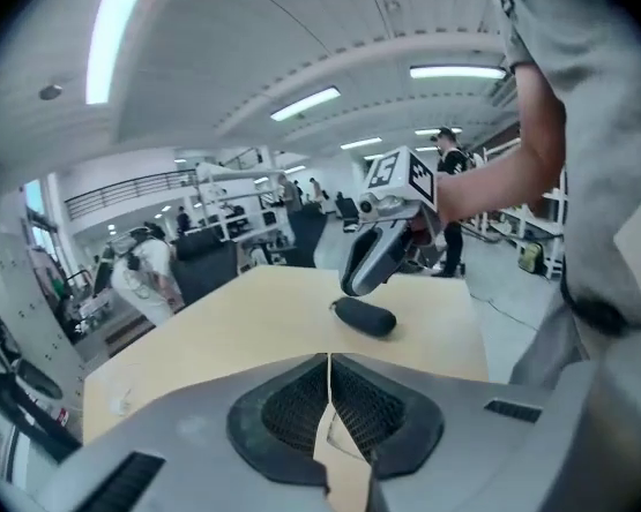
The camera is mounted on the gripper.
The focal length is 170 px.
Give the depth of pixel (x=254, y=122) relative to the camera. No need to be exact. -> Roughly 292cm from the viewpoint.
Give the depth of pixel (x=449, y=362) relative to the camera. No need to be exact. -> Roughly 27cm from the viewpoint.
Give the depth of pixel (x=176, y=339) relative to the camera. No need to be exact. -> Roughly 47cm from the viewpoint.
